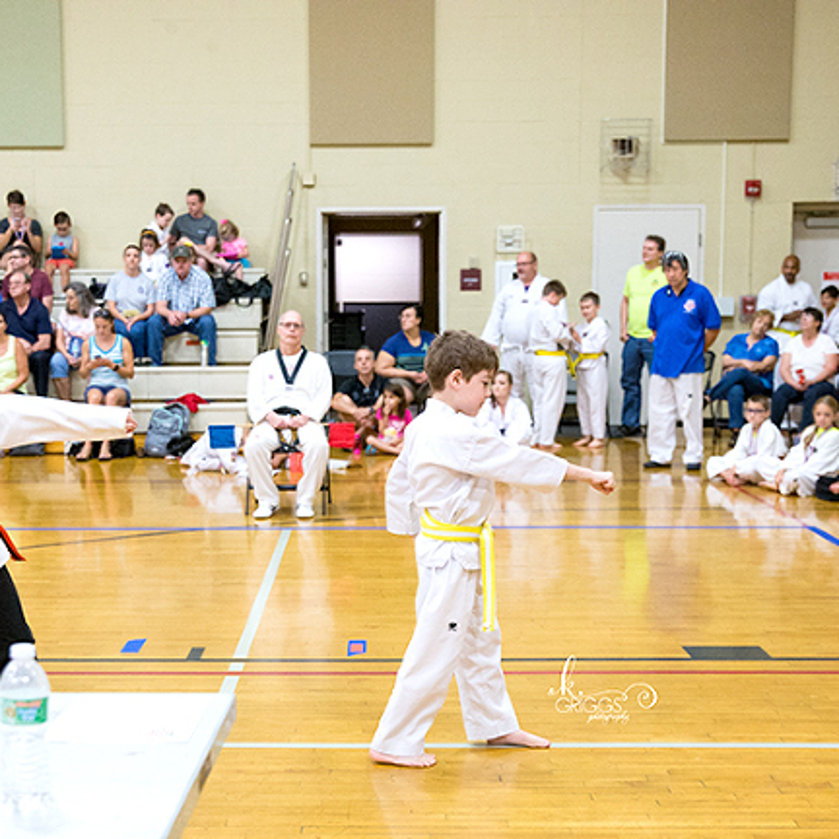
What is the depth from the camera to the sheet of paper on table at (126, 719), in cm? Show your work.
Edges: (53, 720), (200, 720)
Actual size parallel to the image plane ≈ 32.1 cm
Apparent size = 200 − 53 = 147 px
Focal length ≈ 1230 px
Distance = focal length × actual size / apparent size = 1230 × 32.1 / 147 = 268.6 cm
